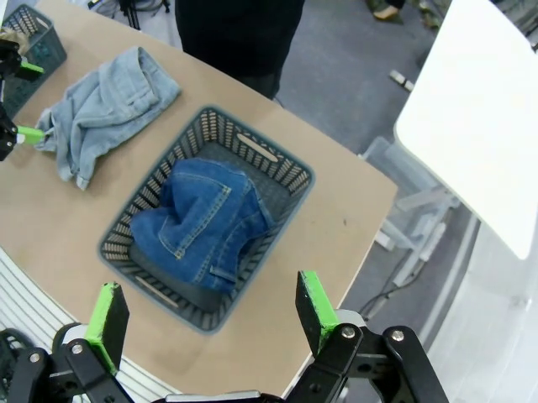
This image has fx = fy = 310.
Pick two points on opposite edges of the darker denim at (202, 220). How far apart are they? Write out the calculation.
Physical size ≈ 19.4 cm
Opposite edges: (170, 274), (235, 168)
Size in the image = √((235 - 170)² + (274 - 168)²) = 124 px
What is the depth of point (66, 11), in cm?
60.7
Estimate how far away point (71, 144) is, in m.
0.500
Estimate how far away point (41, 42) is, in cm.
46.5
